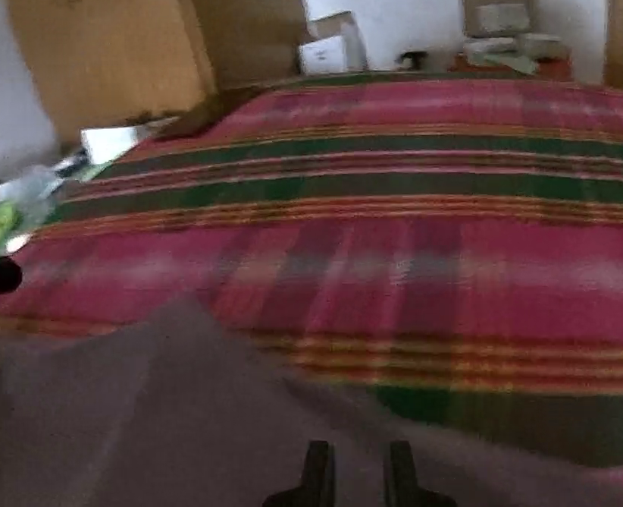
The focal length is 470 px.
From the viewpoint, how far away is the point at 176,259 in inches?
12.83

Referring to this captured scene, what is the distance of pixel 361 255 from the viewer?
11.08 inches

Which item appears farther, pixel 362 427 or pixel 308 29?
pixel 308 29

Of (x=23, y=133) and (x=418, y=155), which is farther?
(x=23, y=133)

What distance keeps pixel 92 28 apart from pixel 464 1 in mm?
1040

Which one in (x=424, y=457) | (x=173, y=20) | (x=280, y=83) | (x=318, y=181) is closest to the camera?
(x=424, y=457)

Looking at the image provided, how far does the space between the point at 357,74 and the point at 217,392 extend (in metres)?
0.519

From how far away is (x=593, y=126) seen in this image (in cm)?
38.1

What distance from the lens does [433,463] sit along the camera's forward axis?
5.72 inches

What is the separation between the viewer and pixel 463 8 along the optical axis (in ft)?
3.701

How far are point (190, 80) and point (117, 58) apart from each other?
27.6 centimetres

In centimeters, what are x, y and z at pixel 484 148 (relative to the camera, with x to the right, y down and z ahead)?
(14.1, -9.2, 36.9)

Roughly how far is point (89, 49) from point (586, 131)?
1355 mm

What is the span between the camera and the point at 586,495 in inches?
4.67

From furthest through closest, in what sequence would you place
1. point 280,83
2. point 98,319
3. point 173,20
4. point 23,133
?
point 23,133
point 173,20
point 280,83
point 98,319

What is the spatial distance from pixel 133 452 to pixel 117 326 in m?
0.120

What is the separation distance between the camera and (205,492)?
0.516 feet

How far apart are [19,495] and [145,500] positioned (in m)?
0.081

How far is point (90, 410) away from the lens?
207mm

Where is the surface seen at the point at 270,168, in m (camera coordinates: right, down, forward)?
(-0.036, -0.075, 0.409)

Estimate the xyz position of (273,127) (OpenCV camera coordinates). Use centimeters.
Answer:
(-4.2, -13.5, 49.2)

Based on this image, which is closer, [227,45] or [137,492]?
[137,492]

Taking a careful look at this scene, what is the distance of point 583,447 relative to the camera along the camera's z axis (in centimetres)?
15.3
